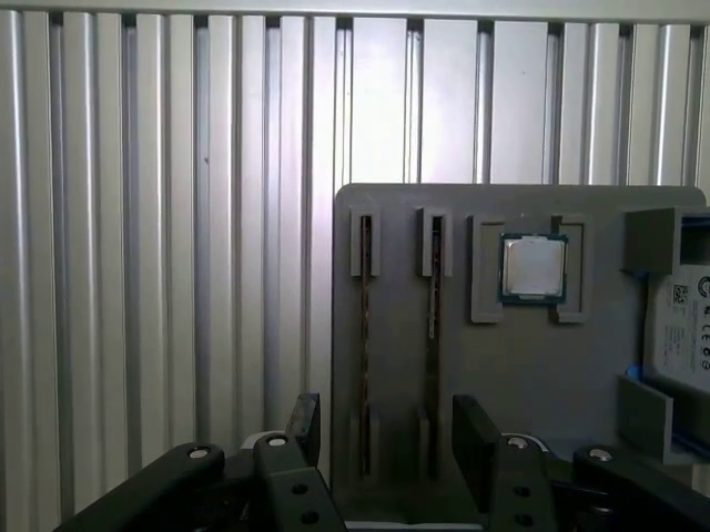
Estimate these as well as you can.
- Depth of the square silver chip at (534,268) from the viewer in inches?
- Roughly 9.1in.
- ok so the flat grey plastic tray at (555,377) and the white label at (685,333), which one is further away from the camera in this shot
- the flat grey plastic tray
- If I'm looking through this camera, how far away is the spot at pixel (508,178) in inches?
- Depth: 9.6in.
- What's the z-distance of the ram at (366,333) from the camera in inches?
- 9.4in from the camera.
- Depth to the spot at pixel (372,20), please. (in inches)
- Looks like 9.5in.
